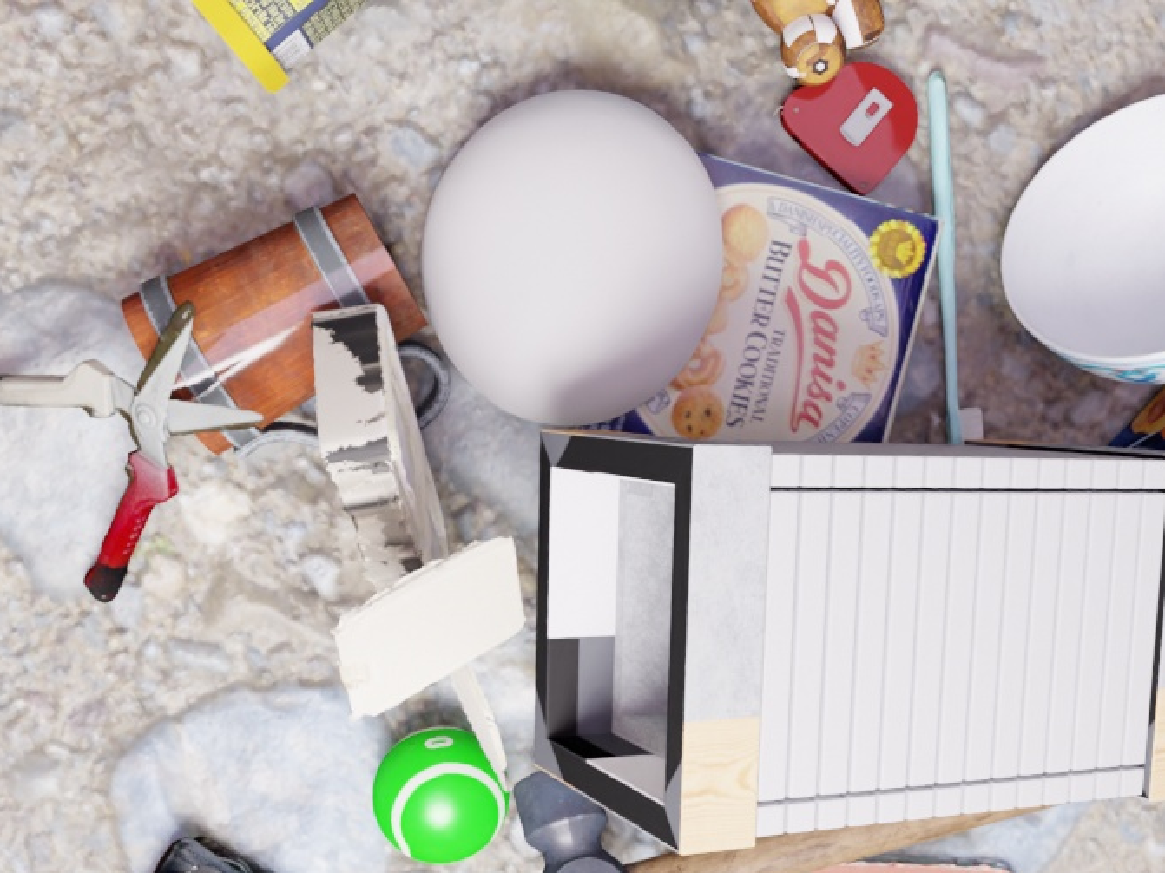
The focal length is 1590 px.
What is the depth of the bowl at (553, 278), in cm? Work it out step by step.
Endpoints: (572, 90), (572, 426)
Physical span: about 14.9 cm
Span in pixels = 426 - 90 = 336 px
Depth = focal length * physical span / span in pixels = 1590 * 14.9 / 336 = 70.5 cm
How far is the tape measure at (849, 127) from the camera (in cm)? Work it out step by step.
Endpoints: (795, 87), (890, 173)
Physical span: about 6.0 cm
Span in pixels = sqrt((890 - 795)^2 + (173 - 87)^2) = 128 px
Depth = focal length * physical span / span in pixels = 1590 * 6.0 / 128 = 74.5 cm
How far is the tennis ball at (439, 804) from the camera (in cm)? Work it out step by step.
Endpoints: (439, 727), (439, 865)
Physical span: about 6.6 cm
Span in pixels = 865 - 727 = 138 px
Depth = focal length * physical span / span in pixels = 1590 * 6.6 / 138 = 76.0 cm
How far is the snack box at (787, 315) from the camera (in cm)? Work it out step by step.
Endpoints: (764, 169), (690, 440)
Physical span: about 13.2 cm
Span in pixels = sqrt((764 - 690)^2 + (440 - 169)^2) = 281 px
Depth = focal length * physical span / span in pixels = 1590 * 13.2 / 281 = 74.7 cm
